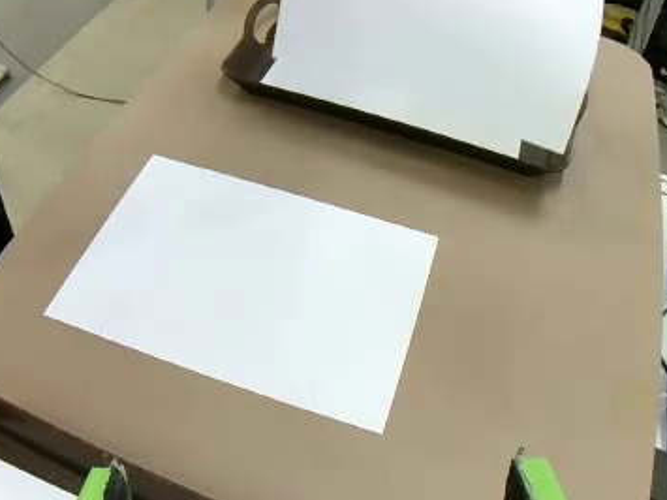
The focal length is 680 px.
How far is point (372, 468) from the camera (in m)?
0.49
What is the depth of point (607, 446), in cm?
50.5
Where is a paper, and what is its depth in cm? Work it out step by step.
Position in the image: (280, 296)
Endpoints: (96, 236), (410, 336)
Size in the image = √((410 − 96)² + (336 − 236)²) = 330 px
Real size ≈ 29.3 cm
Depth = focal length × real size / size in the image = 680 × 29.3 / 330 = 60.4 cm
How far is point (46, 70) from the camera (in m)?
2.14
